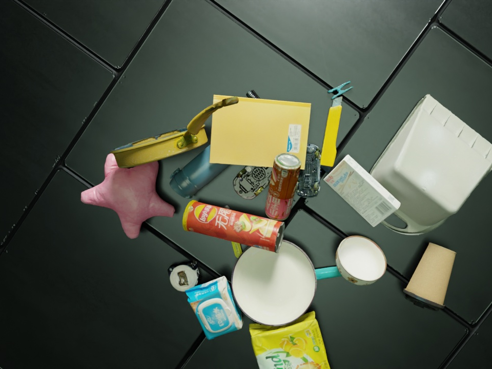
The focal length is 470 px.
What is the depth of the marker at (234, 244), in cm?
107.7
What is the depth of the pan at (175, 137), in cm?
91.6
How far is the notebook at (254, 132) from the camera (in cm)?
99.7
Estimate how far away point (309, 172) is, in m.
1.029
